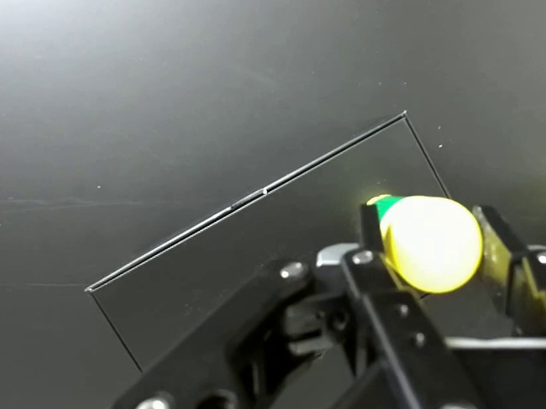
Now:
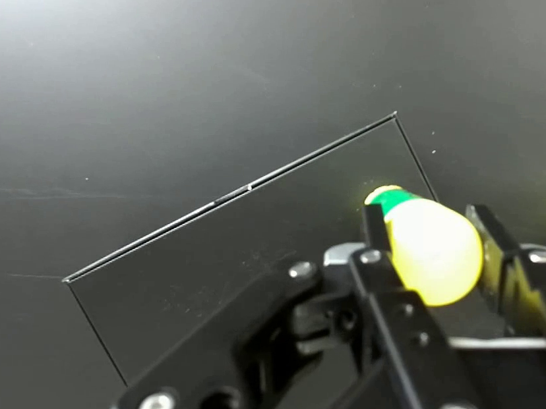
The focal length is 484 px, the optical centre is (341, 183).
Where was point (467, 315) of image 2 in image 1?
[478, 304]
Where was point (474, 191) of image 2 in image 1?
[482, 184]
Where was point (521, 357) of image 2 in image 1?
on the gripper
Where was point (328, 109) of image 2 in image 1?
[334, 108]
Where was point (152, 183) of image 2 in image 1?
[164, 188]
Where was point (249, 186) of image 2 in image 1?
[264, 190]
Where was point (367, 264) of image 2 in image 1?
on the gripper
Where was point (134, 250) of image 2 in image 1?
[154, 257]
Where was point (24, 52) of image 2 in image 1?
[31, 63]
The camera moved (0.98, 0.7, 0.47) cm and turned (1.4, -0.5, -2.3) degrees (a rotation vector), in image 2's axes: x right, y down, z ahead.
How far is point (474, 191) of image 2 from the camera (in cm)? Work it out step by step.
In image 1: (482, 184)
Lens distortion: small
Without the rotation = (482, 184) rotated by (-1.4, 0.5, 2.3) degrees = (486, 202)
Shift in x = 486 - 474 = 12 px
Pixels from centre = 486 - 341 = 145 px
Depth = (focal length · move right - pixels from centre · move ahead) / shift = (484 · 0.98 - 145 · 0.47) / 12 = (474.32 - 68.15) / 12 = 406.17 / 12 = 33.8 cm
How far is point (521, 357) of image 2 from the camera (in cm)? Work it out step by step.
In image 1: it moves with the camera, so can't triangulate
Estimated depth ≈ 9.3 cm
